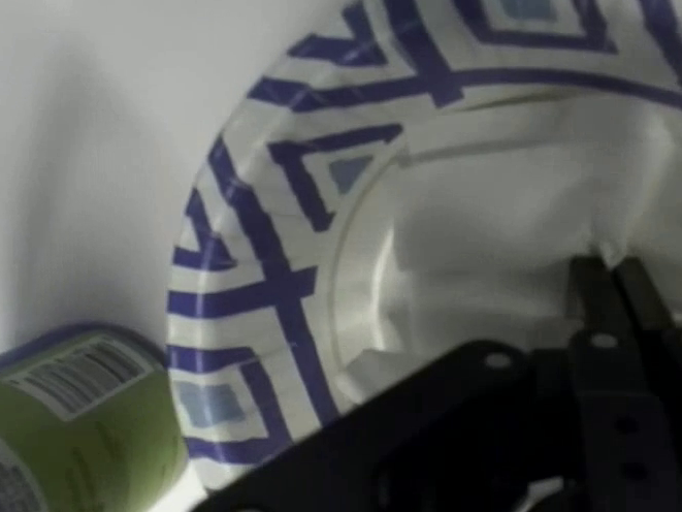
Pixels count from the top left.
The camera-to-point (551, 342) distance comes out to 160 millimetres.
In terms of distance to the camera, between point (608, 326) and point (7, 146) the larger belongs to point (7, 146).
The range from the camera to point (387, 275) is 183 millimetres.
